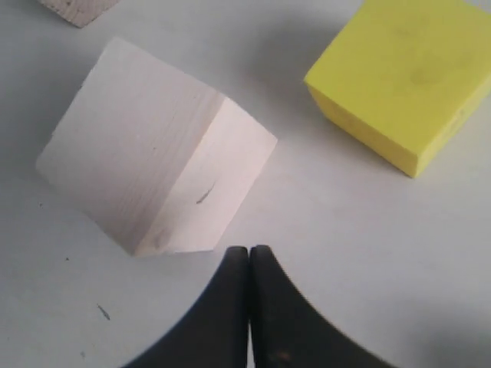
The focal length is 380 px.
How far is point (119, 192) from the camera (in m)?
0.174
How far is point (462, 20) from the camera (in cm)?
14.9
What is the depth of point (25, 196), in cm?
31.2
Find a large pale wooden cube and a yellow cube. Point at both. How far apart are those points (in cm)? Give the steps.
Large pale wooden cube: at (157, 155), depth ≈ 17.1 cm
Yellow cube: at (403, 76), depth ≈ 15.4 cm
Gap in the image plane ≈ 10.8 cm
Depth gap = 17.1 - 15.4 = 1.7 cm
Distance = √(gap in the image plane² + depth gap²) = √(10.8² + 1.7²) = 10.9 cm
